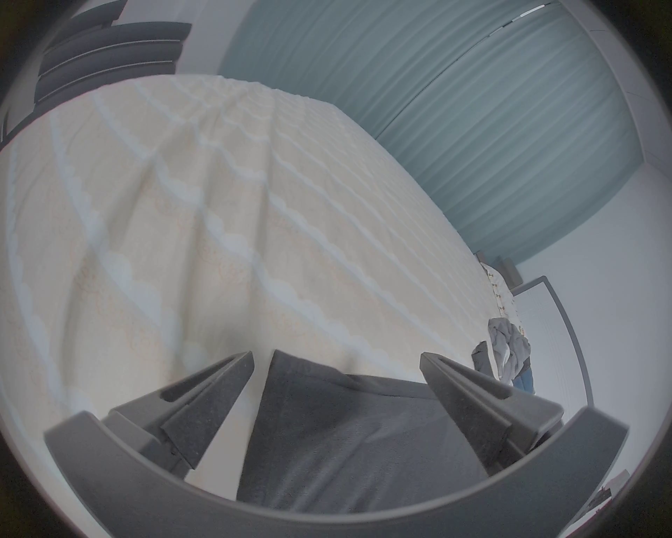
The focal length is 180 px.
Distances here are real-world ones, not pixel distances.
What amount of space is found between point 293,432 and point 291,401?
0.020 meters

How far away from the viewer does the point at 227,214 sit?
135 millimetres

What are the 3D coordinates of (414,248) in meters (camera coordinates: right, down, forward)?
(0.161, -0.042, 0.355)

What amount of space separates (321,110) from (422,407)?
90.3 cm

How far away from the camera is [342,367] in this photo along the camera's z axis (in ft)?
0.451

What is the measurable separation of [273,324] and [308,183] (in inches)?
7.51

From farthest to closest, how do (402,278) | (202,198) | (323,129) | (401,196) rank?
1. (401,196)
2. (323,129)
3. (402,278)
4. (202,198)

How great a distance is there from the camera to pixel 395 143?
110.1 cm

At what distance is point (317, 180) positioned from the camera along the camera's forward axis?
25.1cm

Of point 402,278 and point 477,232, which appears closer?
point 402,278

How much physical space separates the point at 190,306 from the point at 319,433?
0.114m

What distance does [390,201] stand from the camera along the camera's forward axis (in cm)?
40.9

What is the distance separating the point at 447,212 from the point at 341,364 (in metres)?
1.550

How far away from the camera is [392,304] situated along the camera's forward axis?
0.218m

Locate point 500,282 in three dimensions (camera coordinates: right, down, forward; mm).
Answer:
(1159, 99, 1001)

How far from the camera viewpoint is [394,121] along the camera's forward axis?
1007 mm

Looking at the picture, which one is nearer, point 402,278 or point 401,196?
point 402,278

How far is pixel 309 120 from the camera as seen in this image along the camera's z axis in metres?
0.413

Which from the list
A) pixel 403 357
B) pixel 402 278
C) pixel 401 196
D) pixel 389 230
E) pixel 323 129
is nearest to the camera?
pixel 403 357

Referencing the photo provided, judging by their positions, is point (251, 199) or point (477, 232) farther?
point (477, 232)

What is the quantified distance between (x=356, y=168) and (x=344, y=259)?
28.8cm

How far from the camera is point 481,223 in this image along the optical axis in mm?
1238

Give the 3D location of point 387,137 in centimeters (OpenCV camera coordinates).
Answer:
(36.7, -93.3, 109.7)
